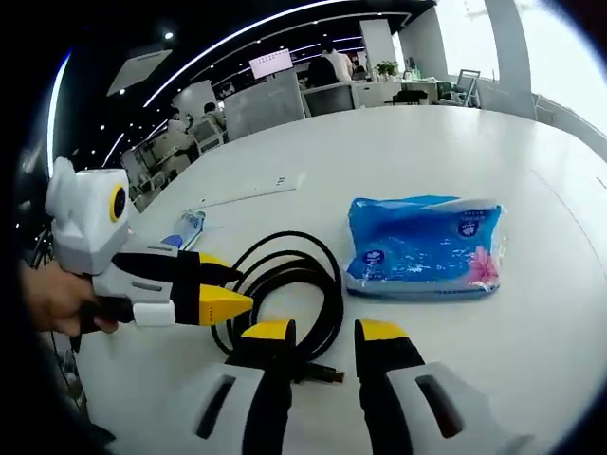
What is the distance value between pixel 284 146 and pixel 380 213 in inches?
18.62

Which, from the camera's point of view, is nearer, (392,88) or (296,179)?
(296,179)

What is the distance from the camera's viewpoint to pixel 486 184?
0.219 metres

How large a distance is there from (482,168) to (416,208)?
0.249 m

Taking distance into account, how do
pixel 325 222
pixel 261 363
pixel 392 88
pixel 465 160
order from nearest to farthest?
pixel 261 363 → pixel 325 222 → pixel 465 160 → pixel 392 88

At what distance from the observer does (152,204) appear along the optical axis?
619mm

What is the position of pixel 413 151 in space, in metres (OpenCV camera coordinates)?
(0.182, -0.157, 0.336)

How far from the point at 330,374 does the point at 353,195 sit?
0.720ft

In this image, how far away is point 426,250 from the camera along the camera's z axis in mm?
145

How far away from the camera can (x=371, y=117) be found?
60.0 cm

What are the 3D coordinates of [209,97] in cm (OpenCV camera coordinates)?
(-293.6, -360.1, 380.9)

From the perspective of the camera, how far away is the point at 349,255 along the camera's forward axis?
195 millimetres

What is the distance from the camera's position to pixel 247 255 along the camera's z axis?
0.225 m

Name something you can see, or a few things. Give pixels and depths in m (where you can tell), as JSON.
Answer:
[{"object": "blue tissue pack", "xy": [427, 246], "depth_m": 0.146}, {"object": "cable", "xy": [285, 280]}]

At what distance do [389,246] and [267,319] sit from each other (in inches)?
4.86

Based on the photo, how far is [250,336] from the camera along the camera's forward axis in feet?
0.280

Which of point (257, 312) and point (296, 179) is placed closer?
point (257, 312)

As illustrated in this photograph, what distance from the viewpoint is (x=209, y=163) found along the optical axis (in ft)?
2.362
